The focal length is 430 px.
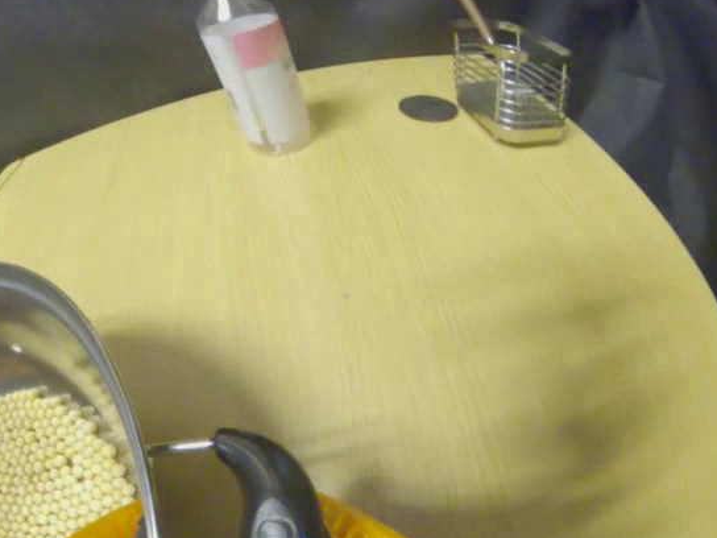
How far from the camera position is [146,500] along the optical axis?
0.293 ft

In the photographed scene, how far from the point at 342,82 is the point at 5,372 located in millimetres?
439

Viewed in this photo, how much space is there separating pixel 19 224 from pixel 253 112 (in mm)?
283

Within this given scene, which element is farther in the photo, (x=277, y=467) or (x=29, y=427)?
(x=29, y=427)

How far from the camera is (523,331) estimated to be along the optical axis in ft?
0.757

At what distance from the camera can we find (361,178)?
0.320 meters

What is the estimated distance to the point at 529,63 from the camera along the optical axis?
0.279 meters

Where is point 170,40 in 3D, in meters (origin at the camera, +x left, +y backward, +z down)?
(0.180, -0.378, -0.302)

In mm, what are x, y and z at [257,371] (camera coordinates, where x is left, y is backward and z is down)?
(55, -223, 64)

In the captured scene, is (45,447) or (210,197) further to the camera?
(210,197)

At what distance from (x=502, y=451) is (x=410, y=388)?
63 millimetres

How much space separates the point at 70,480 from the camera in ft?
0.461

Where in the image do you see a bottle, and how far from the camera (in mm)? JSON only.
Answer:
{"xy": [255, 66], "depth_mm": 275}

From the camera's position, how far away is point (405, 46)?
449mm

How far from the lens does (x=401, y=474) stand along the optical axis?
0.184 meters

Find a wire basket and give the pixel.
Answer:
(512, 79)

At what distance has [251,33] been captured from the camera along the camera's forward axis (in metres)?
0.253

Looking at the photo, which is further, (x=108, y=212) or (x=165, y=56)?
(x=165, y=56)

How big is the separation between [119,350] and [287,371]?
0.115m
